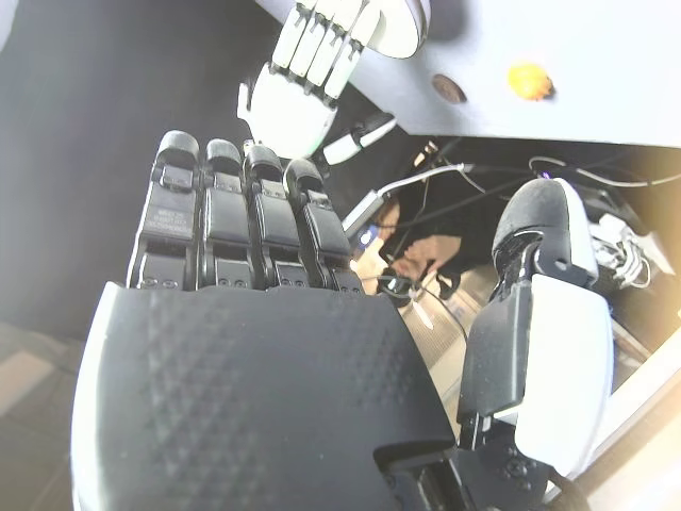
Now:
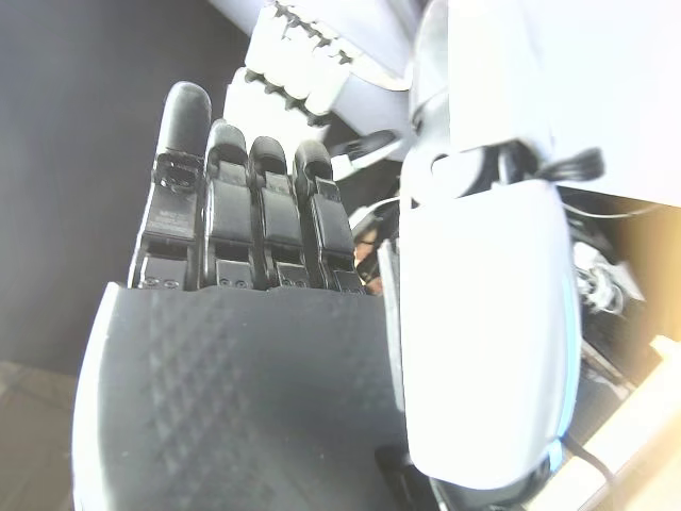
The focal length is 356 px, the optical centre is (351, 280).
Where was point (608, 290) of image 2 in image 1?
[635, 264]
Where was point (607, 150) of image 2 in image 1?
[605, 96]
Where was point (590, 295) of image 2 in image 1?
[617, 269]
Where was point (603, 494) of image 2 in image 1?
[612, 445]
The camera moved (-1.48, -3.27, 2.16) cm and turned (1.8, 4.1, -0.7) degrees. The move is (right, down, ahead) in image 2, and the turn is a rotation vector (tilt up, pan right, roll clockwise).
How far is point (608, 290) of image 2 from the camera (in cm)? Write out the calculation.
Same point in image 1: (635, 264)
Lens distortion: too large to triangulate
Estimated depth ≈ 99.1 cm
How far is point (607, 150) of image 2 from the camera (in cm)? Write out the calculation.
Same point in image 1: (605, 96)
Lens distortion: too large to triangulate
Estimated depth ≈ 26.0 cm
